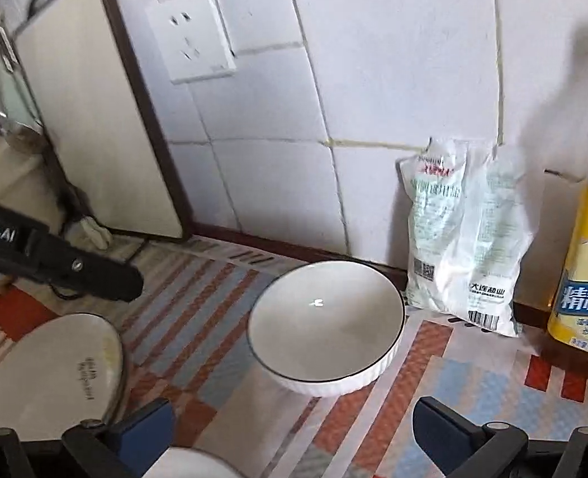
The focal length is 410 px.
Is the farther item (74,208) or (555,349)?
(74,208)

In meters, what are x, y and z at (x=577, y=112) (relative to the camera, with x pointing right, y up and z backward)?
(0.191, 0.096, -0.228)

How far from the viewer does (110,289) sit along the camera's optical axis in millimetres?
178

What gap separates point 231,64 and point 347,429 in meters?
0.33

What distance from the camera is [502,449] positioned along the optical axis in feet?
0.24

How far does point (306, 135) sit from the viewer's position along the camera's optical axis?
378 millimetres

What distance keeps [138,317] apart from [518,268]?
1.261 ft

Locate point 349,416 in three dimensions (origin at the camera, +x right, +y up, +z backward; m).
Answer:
(0.042, -0.133, -0.292)

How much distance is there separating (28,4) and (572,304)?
710 millimetres

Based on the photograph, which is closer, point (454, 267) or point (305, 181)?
point (454, 267)

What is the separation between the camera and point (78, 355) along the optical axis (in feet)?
1.23

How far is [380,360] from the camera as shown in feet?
0.85

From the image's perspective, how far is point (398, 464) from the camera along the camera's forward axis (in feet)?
0.82

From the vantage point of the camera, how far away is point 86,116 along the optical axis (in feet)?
1.58

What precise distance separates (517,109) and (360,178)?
160 mm

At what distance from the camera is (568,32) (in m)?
0.20

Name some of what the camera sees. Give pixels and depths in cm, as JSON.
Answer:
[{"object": "sun-printed plate", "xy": [47, 375], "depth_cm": 37.1}, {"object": "white pouch", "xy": [460, 241], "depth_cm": 30.6}, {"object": "cutting board", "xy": [97, 118], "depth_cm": 47.2}, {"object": "white ribbed bowl", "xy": [326, 325], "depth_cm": 34.0}, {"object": "socket", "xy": [192, 34], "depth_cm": 35.6}]

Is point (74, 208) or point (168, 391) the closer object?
point (168, 391)
